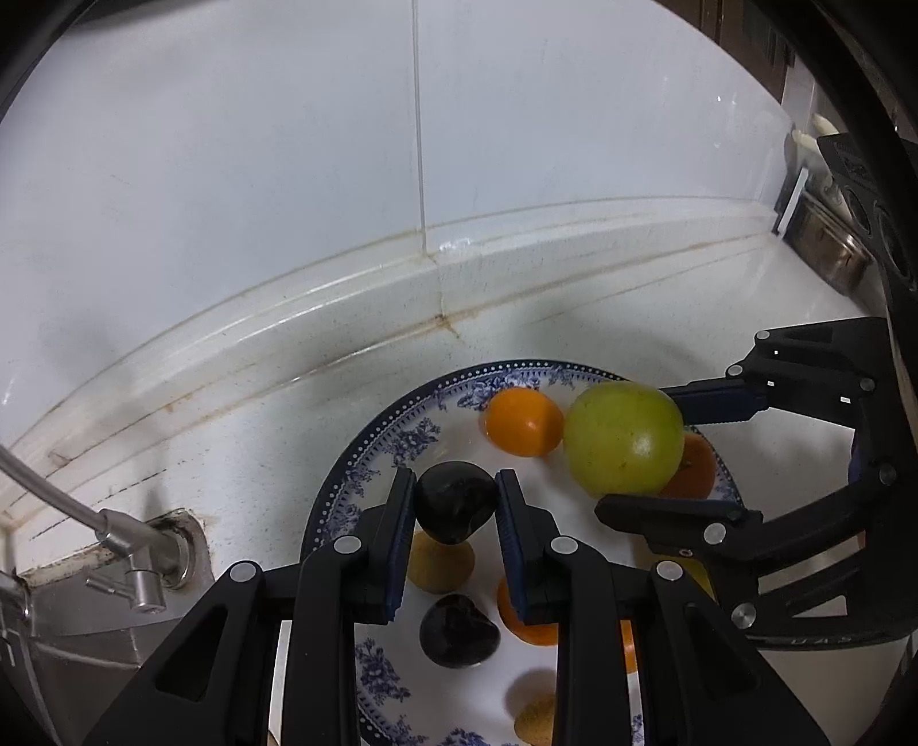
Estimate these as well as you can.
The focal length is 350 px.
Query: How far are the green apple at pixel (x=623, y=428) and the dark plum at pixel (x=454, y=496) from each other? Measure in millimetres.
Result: 60
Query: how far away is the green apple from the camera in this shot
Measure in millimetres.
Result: 109
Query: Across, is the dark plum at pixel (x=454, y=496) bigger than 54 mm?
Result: no
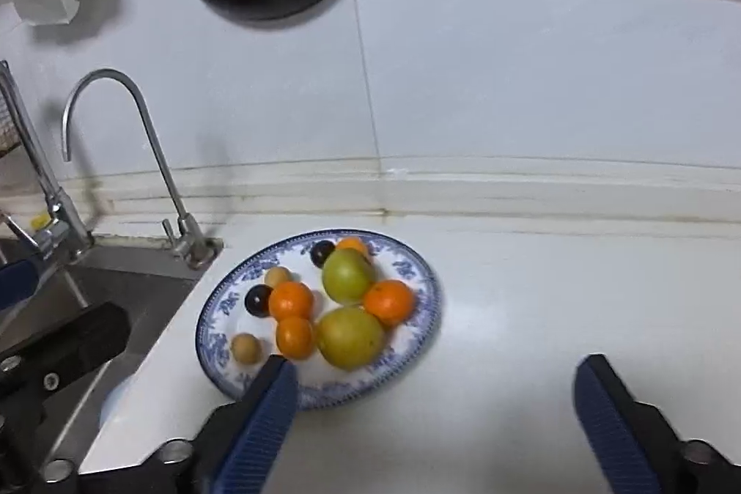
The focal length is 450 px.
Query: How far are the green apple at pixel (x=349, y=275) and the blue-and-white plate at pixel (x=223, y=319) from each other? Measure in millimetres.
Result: 131
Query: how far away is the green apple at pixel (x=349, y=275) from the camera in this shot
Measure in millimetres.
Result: 375
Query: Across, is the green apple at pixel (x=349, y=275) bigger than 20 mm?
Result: yes
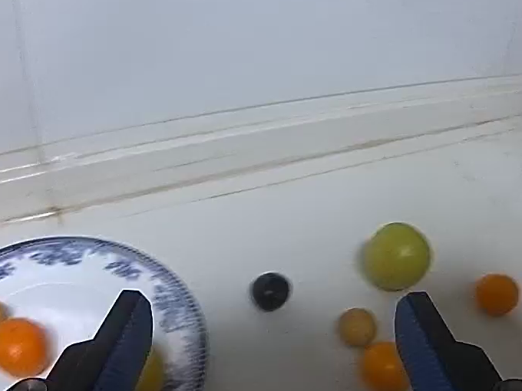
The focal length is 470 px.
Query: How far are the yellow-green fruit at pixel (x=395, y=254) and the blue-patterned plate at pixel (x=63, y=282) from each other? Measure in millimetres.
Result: 249
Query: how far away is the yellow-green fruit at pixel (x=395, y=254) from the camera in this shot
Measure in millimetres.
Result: 330
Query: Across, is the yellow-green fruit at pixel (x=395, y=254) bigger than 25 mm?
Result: yes
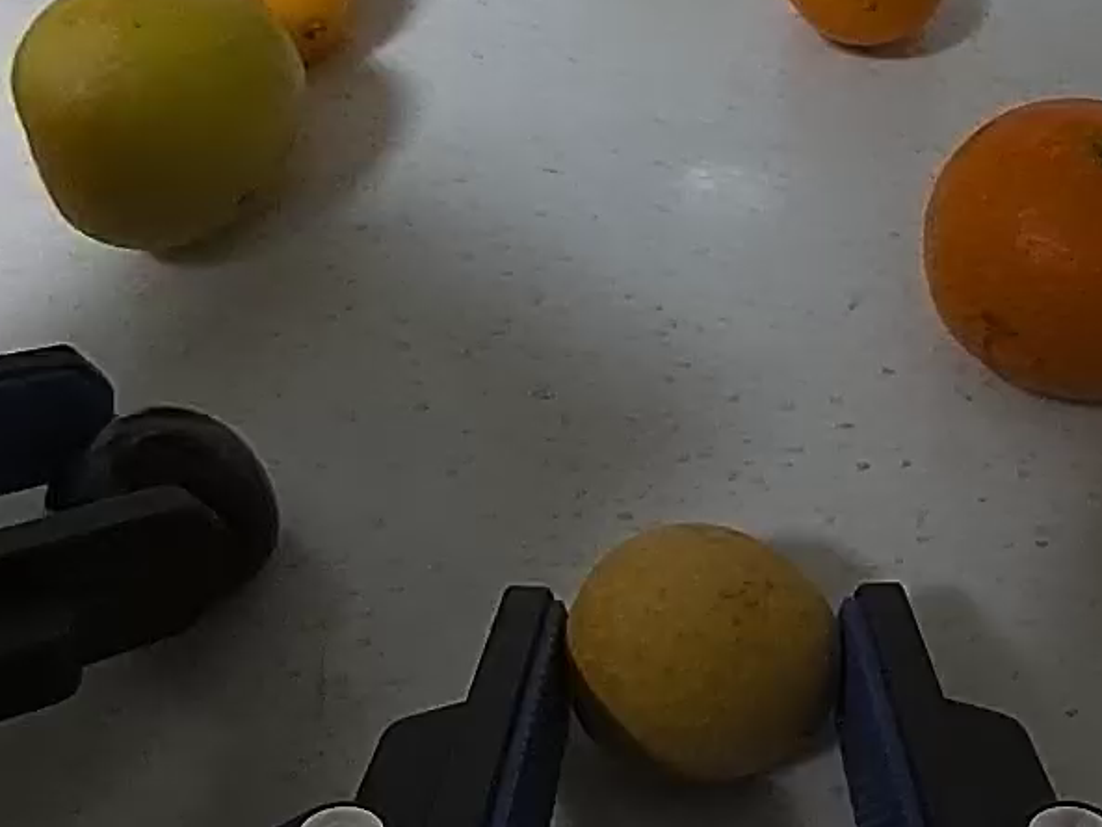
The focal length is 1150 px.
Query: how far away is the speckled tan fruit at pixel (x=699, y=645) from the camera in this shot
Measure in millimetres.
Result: 109
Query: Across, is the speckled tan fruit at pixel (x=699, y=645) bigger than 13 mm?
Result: yes
